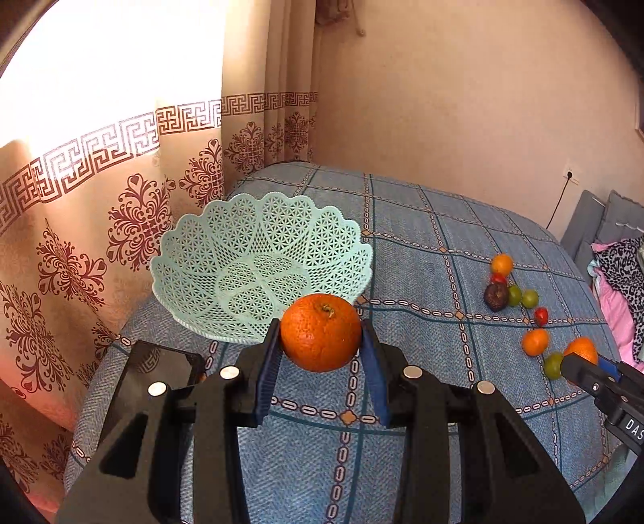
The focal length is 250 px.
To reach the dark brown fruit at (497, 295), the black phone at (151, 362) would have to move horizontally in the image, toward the right.
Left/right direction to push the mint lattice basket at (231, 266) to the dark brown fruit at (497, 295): right.
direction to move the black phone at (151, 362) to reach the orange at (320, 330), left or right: right
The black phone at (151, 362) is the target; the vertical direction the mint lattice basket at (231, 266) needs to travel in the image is down.
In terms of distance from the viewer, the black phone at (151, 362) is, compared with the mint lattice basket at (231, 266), closer.
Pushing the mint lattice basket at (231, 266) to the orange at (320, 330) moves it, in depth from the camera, closer
